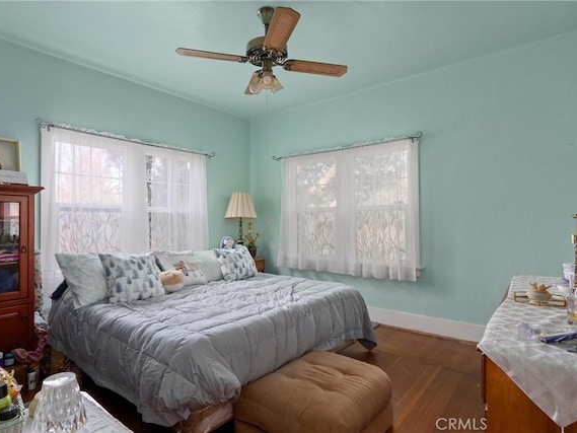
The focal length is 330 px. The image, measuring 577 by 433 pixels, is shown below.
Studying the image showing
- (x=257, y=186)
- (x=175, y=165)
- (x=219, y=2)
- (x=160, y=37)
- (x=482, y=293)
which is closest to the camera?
(x=219, y=2)

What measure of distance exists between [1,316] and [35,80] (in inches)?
77.1

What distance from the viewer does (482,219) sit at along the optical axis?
3.16m

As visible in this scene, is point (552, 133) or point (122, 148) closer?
point (552, 133)

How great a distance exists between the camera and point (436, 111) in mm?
3405

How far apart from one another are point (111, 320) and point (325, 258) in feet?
8.45

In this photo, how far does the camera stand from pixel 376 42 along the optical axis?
9.19 feet

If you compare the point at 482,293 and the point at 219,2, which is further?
the point at 482,293

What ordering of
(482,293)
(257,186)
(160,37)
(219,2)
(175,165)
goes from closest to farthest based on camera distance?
(219,2)
(160,37)
(482,293)
(175,165)
(257,186)

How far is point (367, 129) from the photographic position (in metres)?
3.85

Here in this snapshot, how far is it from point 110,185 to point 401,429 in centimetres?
317

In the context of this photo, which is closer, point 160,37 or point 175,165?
point 160,37

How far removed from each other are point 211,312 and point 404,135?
2.71 m

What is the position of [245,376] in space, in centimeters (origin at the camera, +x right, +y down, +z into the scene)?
(-23, 85, 177)

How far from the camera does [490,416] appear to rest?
1.15 metres

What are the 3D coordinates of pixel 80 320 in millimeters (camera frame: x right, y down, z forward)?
(-1409, 707, 2221)

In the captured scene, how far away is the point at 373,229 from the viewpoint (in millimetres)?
3709

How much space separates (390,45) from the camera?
286cm

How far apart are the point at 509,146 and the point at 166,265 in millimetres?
3233

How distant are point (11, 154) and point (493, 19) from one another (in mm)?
3894

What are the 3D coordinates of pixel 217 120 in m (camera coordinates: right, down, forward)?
(-0.95, -1.28, 4.40)

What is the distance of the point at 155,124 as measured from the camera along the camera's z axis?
3.71 metres

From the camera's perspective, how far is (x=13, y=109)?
8.80 ft
